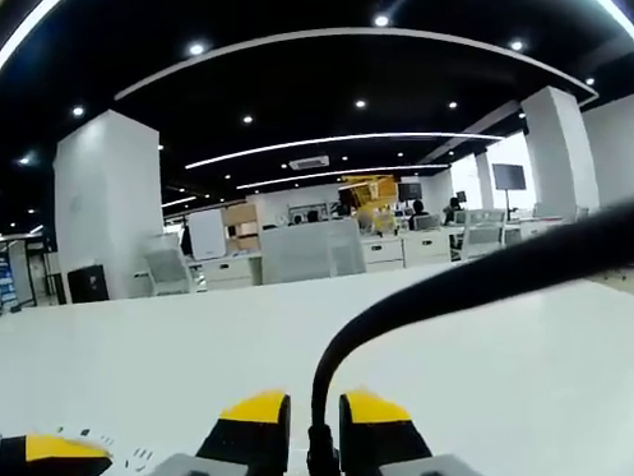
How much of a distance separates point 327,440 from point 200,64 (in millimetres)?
3285

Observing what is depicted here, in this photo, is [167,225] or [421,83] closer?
[421,83]

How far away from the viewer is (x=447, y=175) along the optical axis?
5066 mm

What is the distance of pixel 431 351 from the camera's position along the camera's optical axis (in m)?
0.241

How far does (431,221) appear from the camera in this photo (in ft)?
12.675

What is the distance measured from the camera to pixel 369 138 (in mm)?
4726

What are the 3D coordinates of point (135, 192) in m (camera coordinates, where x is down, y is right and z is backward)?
(-0.552, -1.976, -2.449)

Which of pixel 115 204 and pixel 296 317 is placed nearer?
pixel 296 317

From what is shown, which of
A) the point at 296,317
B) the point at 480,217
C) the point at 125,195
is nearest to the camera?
the point at 296,317

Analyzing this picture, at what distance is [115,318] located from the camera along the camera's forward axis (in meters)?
0.507

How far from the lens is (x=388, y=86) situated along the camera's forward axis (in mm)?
3310

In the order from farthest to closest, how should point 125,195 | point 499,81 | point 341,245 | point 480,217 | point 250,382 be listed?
point 499,81
point 125,195
point 480,217
point 341,245
point 250,382

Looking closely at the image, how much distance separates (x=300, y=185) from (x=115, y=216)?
343.4cm

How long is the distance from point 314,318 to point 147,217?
9.741 feet

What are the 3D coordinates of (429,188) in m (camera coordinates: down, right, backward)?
(-1.057, 2.298, -5.149)

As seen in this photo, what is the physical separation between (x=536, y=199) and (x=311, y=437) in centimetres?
580.7

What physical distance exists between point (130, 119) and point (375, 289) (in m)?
3.239

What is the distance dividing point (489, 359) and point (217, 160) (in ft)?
16.861

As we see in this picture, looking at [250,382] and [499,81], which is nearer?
[250,382]

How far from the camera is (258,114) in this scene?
12.482 ft

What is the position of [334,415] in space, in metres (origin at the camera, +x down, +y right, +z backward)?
(0.130, 0.014, -0.167)

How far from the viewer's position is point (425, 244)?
200.0 centimetres

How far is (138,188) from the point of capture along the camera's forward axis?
250.9 cm
